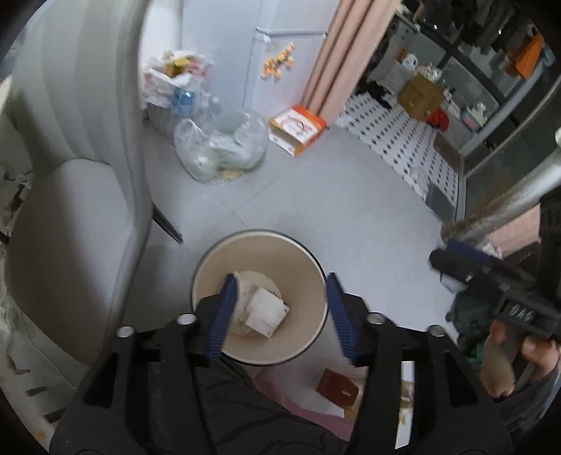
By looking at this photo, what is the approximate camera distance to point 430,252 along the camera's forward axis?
1020mm

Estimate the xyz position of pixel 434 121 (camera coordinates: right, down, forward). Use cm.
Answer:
(175.4, -116.8, 176.7)

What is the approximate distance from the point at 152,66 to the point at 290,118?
0.74m

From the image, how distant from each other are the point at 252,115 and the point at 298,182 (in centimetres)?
39.8

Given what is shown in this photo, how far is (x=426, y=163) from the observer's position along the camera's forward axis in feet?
4.60

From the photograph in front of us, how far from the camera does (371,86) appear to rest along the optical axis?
1720 millimetres

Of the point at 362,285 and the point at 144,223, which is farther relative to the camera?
the point at 362,285

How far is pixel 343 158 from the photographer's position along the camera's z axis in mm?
1136

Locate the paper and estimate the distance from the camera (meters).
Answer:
(264, 308), 0.525 meters

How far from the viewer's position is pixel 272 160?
100.7 cm

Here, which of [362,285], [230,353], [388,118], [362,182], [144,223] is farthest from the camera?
[388,118]

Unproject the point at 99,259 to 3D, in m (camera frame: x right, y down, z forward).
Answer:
(-0.316, 0.062, 0.276)

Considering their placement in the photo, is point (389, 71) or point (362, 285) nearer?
point (362, 285)

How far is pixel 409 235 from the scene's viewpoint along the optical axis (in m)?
1.02

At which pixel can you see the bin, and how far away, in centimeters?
[210, 266], 37.5 centimeters

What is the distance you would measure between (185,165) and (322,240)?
2.115 ft

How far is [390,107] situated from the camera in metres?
1.66

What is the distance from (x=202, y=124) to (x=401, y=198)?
112.9 cm

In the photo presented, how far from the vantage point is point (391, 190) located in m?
1.13
